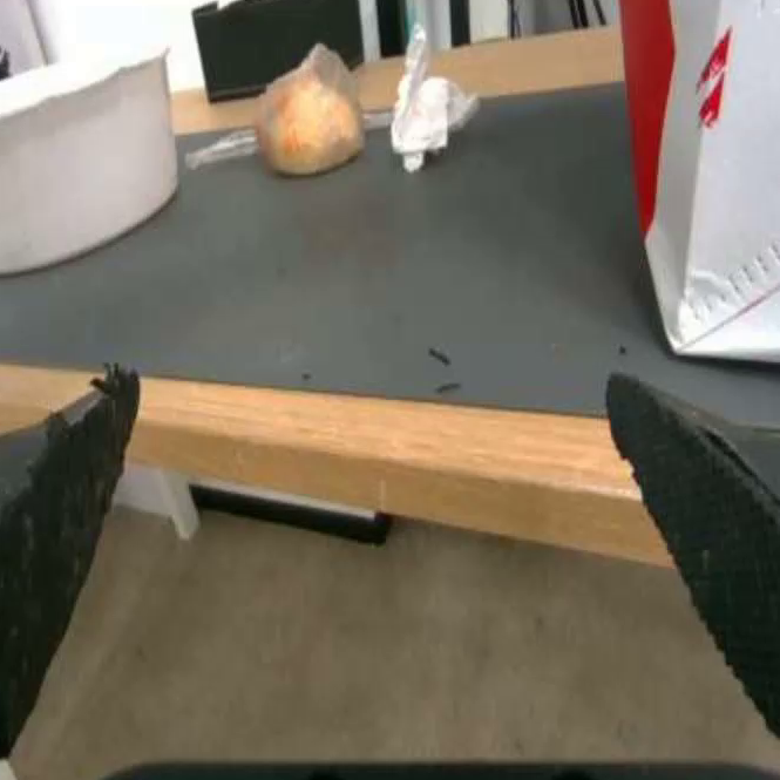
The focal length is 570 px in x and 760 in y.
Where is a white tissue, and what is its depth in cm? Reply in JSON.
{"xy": [433, 107], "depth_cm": 45.4}
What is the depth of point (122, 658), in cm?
108.6
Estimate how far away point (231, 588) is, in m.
1.159
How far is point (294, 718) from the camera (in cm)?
94.2
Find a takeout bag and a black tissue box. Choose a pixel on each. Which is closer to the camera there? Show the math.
Takeout bag: pixel (758, 66), depth ≈ 18.3 cm
Black tissue box: pixel (253, 40), depth ≈ 78.3 cm
Compare the depths: 18.3 < 78.3
Answer: takeout bag
